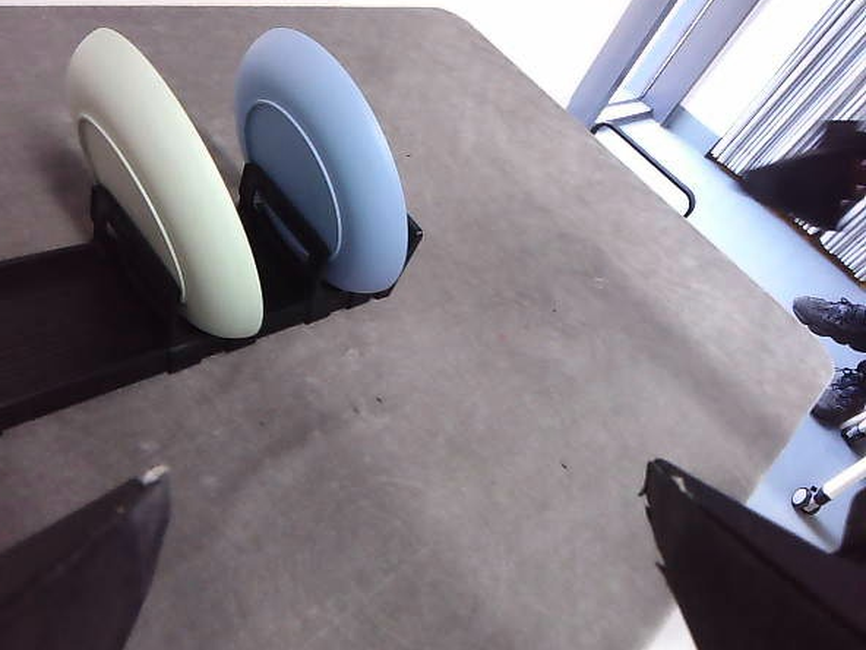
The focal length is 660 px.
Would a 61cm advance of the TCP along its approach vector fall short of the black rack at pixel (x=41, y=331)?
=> no
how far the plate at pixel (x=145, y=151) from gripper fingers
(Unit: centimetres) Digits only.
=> 27.2
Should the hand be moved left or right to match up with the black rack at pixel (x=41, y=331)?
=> left
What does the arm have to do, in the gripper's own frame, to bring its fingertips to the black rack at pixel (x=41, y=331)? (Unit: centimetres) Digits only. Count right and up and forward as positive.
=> (-24.0, -8.6, 30.0)
